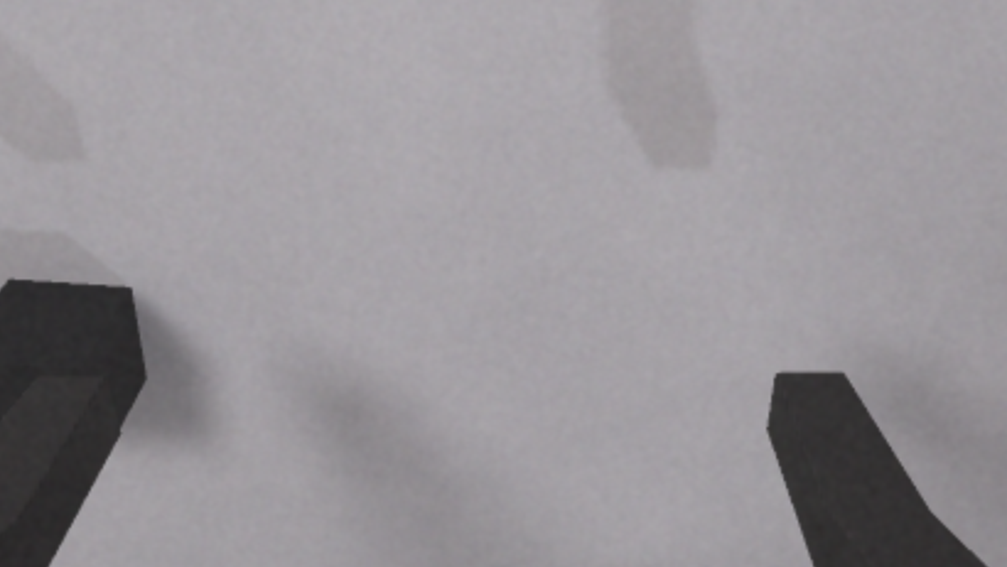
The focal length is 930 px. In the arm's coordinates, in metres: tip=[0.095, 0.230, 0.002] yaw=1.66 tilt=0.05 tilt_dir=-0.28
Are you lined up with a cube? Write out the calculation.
Cube: pixel (42, 344)
Where the gripper would land: (462, 245)
Error right in the picture: about -0.062 m
Error up in the picture: about -0.009 m
Picture right, in the arm's axes = (cos(yaw), sin(yaw)) = (cos(1.66), sin(1.66)) = (-0.089, 0.996)
Picture up, in the arm's axes = (-sin(yaw), cos(yaw)) = (-0.996, -0.089)
Move = error right * picture right + error up * picture up = -0.062 * (-0.089, 0.996) + (-0.009) * (-0.996, -0.089) = (0.014, -0.061) m
Target = tip + move = (0.095, 0.230) + (0.014, -0.061) = (0.109, 0.169) m
Length of the move = sqrt(0.014^2 + (-0.061)^2) = 0.063 m
Lined up (within 0.02 m)? 0.063 >= 0.02, so no
